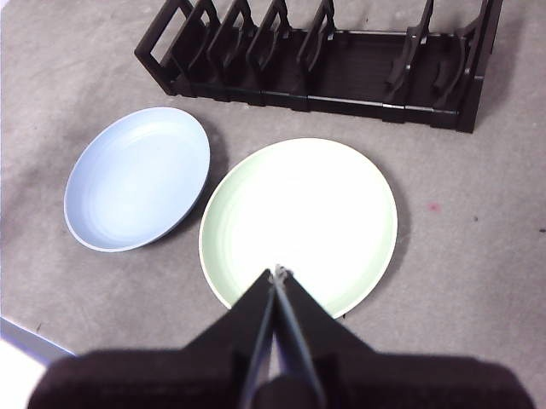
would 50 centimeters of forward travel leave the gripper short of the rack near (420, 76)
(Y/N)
N
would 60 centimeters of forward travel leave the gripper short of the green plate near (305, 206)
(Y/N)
N
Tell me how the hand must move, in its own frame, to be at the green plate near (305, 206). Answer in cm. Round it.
Right 3 centimeters, down 8 centimeters, forward 28 centimeters
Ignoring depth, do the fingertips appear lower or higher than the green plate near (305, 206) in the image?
Lower
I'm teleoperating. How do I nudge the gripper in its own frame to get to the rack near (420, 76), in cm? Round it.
Right 15 centimeters, up 5 centimeters, forward 34 centimeters
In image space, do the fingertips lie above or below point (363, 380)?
Above
